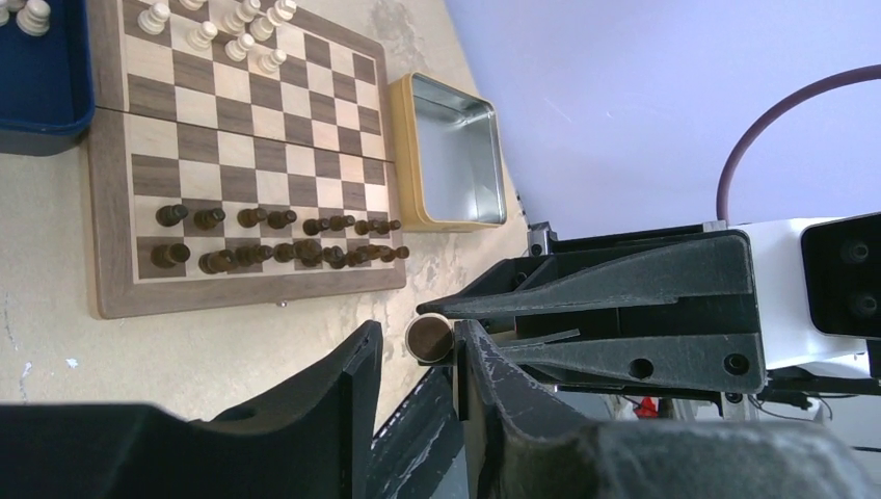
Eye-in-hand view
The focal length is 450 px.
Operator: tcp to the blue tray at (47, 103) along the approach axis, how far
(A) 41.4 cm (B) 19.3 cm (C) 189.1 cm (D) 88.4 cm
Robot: (B)
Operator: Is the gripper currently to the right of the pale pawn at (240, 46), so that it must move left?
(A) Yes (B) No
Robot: (A)
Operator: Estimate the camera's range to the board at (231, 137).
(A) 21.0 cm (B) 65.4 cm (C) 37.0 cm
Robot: (C)
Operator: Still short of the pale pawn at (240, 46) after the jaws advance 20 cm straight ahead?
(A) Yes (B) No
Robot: (A)
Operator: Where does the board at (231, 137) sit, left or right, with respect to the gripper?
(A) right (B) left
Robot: (B)
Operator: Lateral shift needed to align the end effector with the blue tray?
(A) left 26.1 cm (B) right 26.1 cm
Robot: (A)
